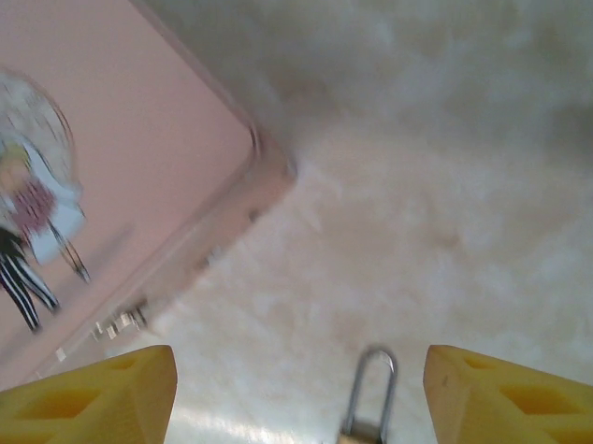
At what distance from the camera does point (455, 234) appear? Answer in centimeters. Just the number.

22.5

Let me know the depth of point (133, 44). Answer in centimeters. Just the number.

17.6

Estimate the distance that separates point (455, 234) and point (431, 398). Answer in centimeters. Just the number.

15.4

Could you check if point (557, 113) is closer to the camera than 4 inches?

No

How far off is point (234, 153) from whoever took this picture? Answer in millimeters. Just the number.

163

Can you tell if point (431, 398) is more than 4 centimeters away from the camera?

Yes

